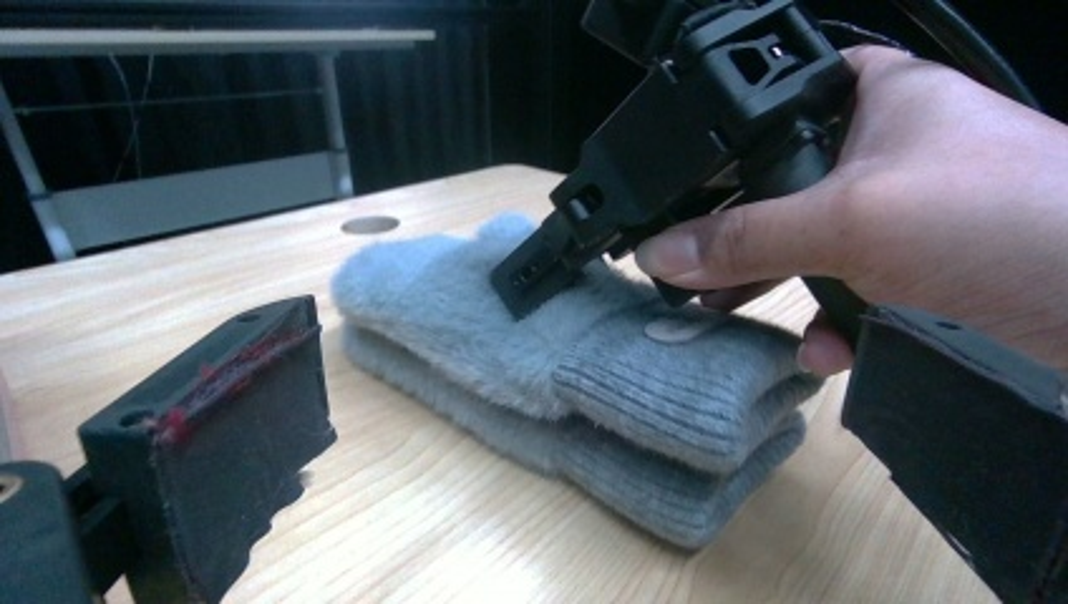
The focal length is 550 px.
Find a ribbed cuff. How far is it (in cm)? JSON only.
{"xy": [681, 403], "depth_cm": 15.8}
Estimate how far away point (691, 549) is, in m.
0.181
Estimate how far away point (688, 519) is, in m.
0.168
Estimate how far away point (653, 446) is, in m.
0.165
